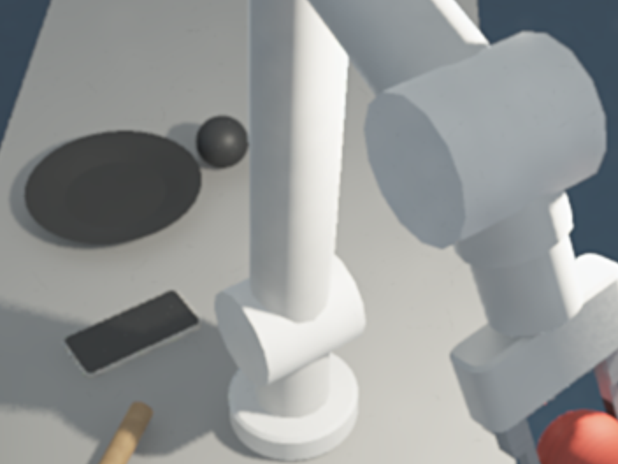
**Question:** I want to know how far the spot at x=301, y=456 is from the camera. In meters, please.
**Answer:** 1.35 m

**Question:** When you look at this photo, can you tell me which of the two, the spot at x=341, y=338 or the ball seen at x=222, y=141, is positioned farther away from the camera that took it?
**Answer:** the ball seen at x=222, y=141

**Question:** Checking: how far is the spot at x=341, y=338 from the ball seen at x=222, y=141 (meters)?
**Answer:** 0.44 m

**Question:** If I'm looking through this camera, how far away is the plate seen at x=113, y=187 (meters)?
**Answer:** 1.67 m

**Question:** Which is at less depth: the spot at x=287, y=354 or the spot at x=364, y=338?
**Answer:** the spot at x=287, y=354

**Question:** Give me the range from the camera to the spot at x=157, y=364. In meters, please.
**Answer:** 1.46 m

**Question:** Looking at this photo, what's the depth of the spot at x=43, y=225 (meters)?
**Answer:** 1.60 m

